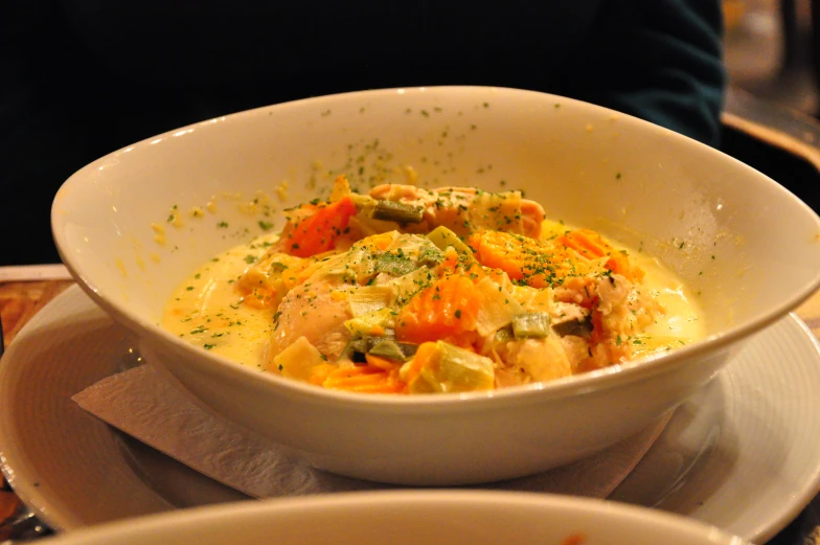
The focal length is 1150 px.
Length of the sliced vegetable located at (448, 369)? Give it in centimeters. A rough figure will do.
I make the sliced vegetable located at (448, 369) about 3 cm.

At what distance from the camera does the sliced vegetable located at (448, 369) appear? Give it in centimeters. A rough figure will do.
Somewhere near 33 cm.

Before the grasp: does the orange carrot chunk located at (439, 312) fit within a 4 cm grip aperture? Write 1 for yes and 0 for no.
1

